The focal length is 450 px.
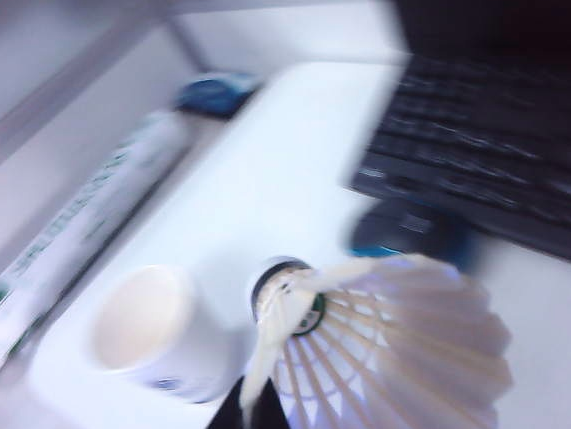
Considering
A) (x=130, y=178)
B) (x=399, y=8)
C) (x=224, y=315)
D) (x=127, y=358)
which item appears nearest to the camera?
(x=127, y=358)

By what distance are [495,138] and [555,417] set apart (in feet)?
0.604

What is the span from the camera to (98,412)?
1.215ft

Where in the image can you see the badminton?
[374, 348]

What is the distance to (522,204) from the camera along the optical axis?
29.8cm

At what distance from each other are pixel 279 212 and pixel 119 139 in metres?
0.392

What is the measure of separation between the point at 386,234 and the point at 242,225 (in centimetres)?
16.8

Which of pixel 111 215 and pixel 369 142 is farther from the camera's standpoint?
pixel 111 215

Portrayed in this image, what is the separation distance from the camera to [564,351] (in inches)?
10.06

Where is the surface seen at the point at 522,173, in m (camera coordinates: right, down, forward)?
(0.161, -0.028, 0.305)

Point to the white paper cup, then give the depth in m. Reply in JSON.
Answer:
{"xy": [151, 334], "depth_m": 0.285}

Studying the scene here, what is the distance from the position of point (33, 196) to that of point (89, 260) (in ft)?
0.458

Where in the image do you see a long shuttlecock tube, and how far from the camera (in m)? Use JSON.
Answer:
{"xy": [74, 237], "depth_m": 0.561}

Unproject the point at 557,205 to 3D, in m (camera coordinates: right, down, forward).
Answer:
(0.173, -0.006, 0.285)

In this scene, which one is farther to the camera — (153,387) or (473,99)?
(473,99)

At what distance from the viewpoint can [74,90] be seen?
64.5cm

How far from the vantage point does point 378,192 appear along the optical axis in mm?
370

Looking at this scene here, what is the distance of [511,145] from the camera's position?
1.036 ft

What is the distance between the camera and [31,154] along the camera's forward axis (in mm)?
624

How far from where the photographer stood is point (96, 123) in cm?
67.7
